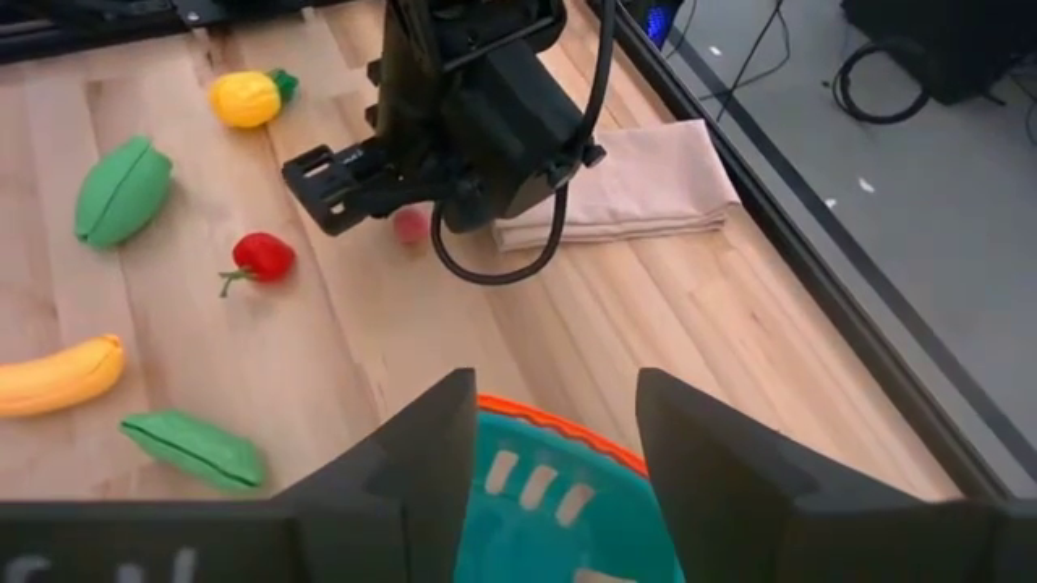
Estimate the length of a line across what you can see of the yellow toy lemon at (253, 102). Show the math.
Real span: about 4.6 cm
Opposite edges: (252, 71), (255, 126)
Apparent span = sqrt((255 - 252)^2 + (126 - 71)^2) = 55 px
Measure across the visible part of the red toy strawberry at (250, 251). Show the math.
Real span: about 3.5 cm
Opposite edges: (246, 236), (259, 281)
Apparent span = sqrt((259 - 246)^2 + (281 - 236)^2) = 47 px
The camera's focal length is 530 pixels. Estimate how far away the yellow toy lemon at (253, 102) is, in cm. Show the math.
Distance from the camera = focal length * real span / apparent span = 530 * 4.6 / 55 = 44.3 cm
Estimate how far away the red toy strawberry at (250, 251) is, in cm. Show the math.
Distance from the camera = focal length * real span / apparent span = 530 * 3.5 / 47 = 39.5 cm
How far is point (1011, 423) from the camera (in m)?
1.395
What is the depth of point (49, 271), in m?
0.395
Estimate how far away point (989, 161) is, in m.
1.847
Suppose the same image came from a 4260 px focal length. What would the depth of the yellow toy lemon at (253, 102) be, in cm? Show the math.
Distance from the camera = focal length * real span / apparent span = 4260 * 4.6 / 55 = 356.3 cm
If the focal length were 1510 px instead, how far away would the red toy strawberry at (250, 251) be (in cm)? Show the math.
Distance from the camera = focal length * real span / apparent span = 1510 * 3.5 / 47 = 112.4 cm
